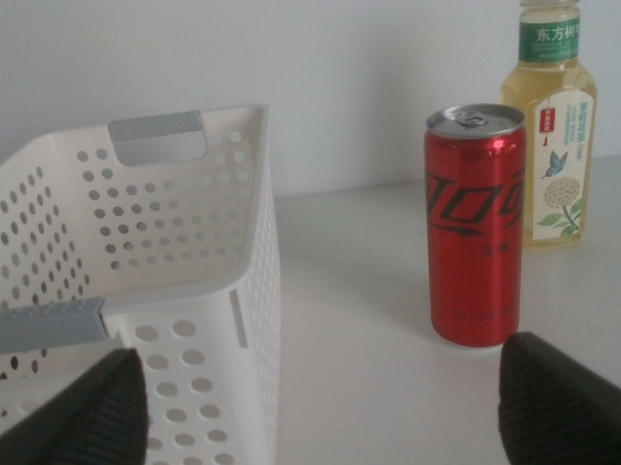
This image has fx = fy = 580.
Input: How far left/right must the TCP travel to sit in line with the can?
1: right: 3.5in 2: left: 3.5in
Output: 1
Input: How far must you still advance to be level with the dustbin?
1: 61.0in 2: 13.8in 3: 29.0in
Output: 2
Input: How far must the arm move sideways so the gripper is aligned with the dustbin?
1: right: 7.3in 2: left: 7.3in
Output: 2
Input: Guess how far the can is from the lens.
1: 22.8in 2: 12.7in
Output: 2
